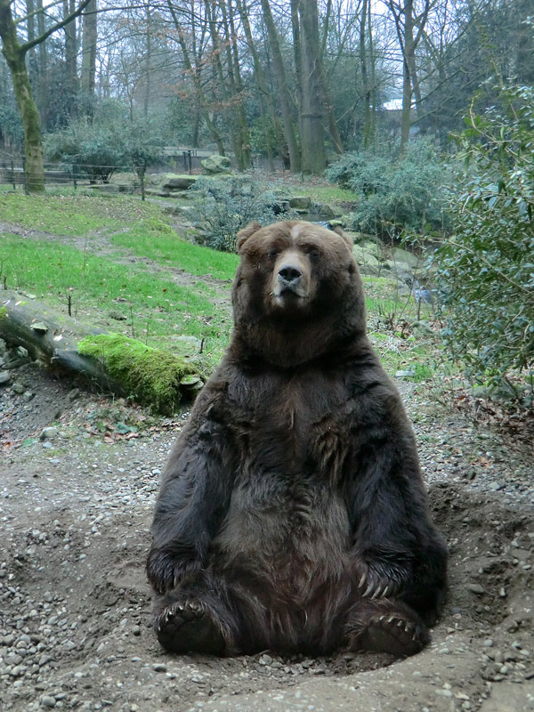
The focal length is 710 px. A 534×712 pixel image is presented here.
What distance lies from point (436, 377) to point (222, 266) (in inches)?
396

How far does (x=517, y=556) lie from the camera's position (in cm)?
452

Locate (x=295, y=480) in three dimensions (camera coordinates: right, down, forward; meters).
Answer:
(0.17, 0.77, 4.39)

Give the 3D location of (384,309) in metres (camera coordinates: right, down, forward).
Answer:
(2.10, -0.84, 12.70)

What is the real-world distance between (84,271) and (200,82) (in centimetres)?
2459

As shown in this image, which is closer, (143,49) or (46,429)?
(46,429)

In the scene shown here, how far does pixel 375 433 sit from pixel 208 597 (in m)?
1.37

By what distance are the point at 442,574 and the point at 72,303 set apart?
8.98 metres

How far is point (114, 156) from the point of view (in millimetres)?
31203

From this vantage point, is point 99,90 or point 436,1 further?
point 99,90

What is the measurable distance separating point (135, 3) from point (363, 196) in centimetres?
1499

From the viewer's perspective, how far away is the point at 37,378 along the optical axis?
909 centimetres

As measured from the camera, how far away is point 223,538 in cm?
438

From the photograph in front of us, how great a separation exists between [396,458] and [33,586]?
9.40 ft

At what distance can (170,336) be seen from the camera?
10.6 meters

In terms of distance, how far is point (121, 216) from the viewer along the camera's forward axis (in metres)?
23.7

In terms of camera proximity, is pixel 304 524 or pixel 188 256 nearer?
pixel 304 524

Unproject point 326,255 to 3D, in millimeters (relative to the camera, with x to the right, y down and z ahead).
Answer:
(375, -635, 4496)

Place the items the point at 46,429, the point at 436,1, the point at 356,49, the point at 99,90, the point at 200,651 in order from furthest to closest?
the point at 99,90 > the point at 356,49 > the point at 436,1 > the point at 46,429 > the point at 200,651

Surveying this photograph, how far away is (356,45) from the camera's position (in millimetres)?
34688

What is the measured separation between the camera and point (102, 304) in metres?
12.2

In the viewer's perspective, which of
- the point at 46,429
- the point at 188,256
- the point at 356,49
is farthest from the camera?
the point at 356,49

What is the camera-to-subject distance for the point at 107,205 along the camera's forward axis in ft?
83.6
